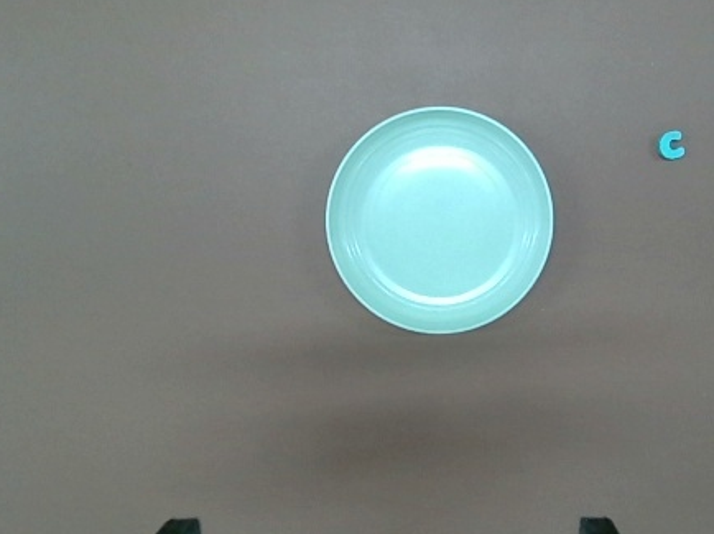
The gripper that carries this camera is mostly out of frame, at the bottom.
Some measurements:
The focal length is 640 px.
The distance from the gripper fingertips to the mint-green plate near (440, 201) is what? Roughly 43.0 centimeters.
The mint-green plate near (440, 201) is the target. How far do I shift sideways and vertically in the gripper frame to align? Right: 1.6 centimeters and up: 10.7 centimeters.
